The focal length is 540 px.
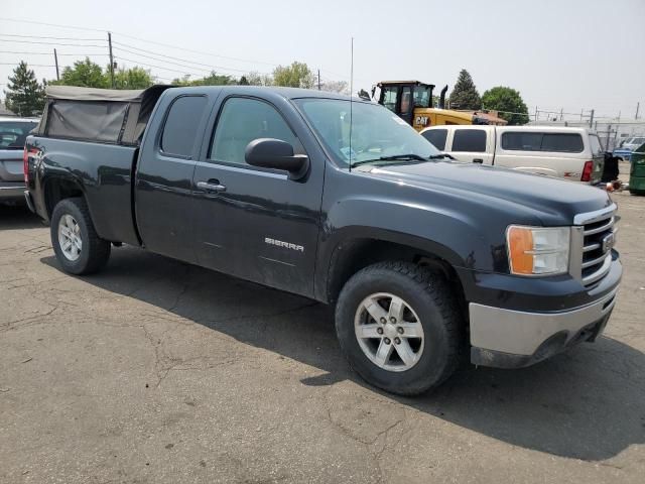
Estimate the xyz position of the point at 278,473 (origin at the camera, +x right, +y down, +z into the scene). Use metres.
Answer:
(-0.21, 1.12, 2.61)

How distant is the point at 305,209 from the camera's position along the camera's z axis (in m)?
3.63

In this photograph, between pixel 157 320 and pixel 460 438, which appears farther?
pixel 157 320

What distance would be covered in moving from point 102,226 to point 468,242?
3702 mm

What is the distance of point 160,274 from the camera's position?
19.2 ft

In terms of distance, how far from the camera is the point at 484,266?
9.51ft

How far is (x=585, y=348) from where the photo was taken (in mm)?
4141

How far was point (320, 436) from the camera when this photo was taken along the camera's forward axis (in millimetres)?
2924

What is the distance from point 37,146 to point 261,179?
10.7 ft

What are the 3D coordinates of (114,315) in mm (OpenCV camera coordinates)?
(-1784, 626, 4629)

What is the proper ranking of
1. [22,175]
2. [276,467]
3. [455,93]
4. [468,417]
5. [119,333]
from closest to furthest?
[276,467] → [468,417] → [119,333] → [22,175] → [455,93]

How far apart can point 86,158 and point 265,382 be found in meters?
3.07

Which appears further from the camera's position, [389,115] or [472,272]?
[389,115]

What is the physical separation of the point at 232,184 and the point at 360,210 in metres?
1.17

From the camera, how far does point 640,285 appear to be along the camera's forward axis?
5758 mm

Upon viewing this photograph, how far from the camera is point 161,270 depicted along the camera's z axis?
19.7ft

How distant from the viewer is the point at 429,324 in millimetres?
3100

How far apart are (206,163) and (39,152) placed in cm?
257

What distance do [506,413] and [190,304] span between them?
115 inches

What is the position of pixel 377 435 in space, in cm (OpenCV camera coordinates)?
(30, 105, 295)

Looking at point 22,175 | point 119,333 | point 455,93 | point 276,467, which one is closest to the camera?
point 276,467

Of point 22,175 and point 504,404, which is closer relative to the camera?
point 504,404

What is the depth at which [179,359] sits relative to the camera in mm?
3816
